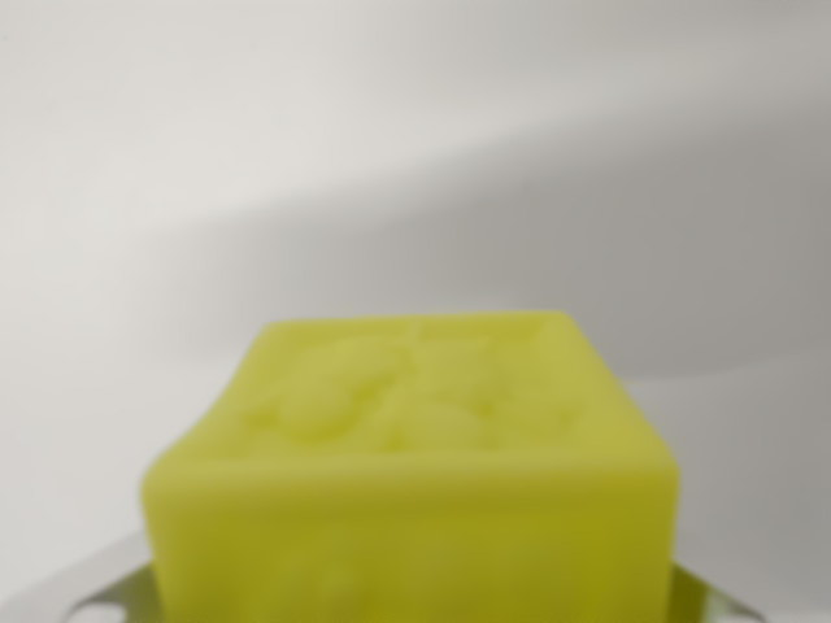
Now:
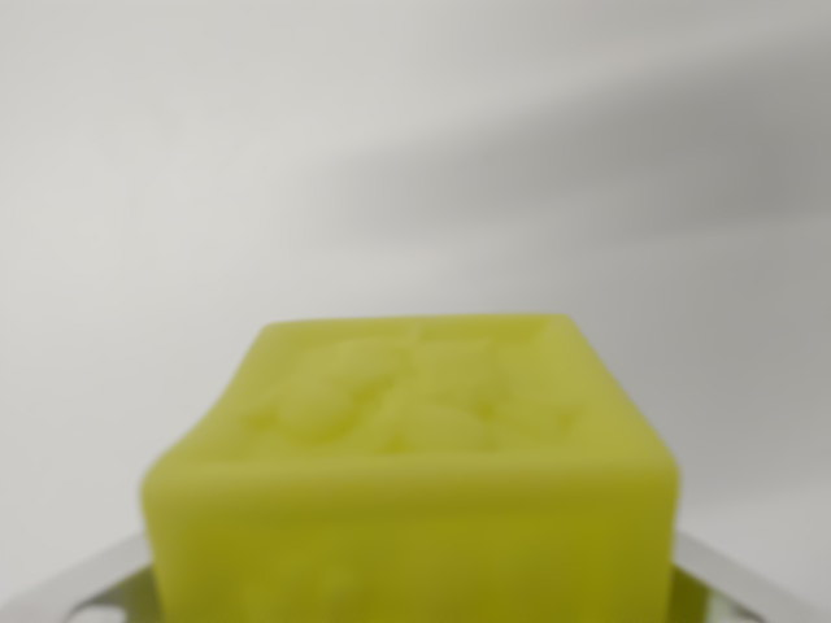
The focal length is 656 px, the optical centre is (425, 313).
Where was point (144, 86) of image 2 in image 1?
out of view
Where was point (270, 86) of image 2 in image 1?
[136, 62]
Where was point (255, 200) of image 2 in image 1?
[119, 262]
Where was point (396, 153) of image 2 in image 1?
[365, 182]
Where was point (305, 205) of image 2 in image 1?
[209, 271]
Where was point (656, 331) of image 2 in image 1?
[809, 478]
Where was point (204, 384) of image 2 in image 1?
[53, 560]
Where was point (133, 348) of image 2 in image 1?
out of view
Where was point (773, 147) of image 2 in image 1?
out of view
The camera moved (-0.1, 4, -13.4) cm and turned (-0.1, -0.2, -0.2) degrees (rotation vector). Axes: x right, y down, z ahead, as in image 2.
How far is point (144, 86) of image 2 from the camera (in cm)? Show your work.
Match in image 1: out of view, so can't triangulate
Estimated depth ≈ 30.2 cm
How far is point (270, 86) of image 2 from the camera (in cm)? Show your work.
Match in image 1: (136, 62)
Lens distortion: small
Corrected for the turn = (136, 62) rotated by (0.1, 0.2, 0.2) degrees = (139, 60)
Disparity in x = 139 - 270 = -131 px
Pixels from centre = 139 - 425 = -286 px
Depth = (focal length * move right - pixels from centre * move ahead) / disparity = (656 * (-0.1) - (-286) * (-13.4)) / (-131) = (-65.6 - 3832.4) / (-131) = -3898 / (-131) = 29.8 cm
